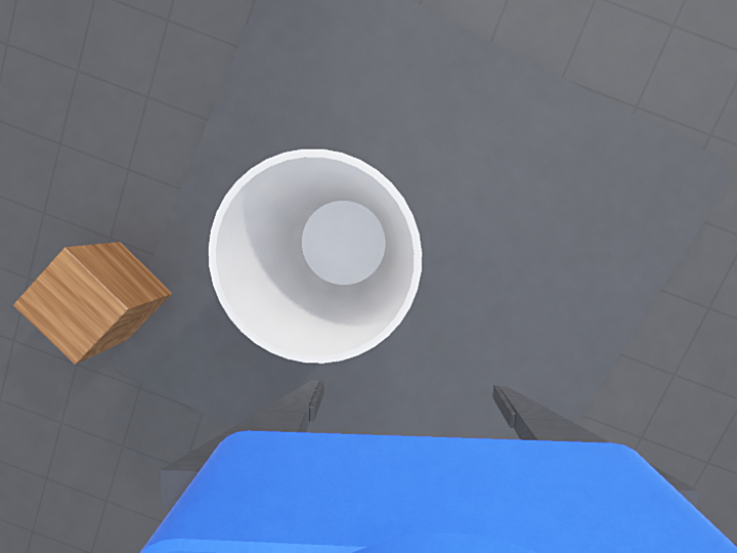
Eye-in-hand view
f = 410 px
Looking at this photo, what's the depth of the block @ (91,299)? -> 0.244 metres
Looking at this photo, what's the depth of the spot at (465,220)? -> 0.276 metres
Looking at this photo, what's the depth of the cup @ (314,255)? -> 0.281 metres
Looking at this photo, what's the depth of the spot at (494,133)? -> 0.266 metres
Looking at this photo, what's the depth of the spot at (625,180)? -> 0.266 metres
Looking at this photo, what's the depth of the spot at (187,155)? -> 0.281 metres
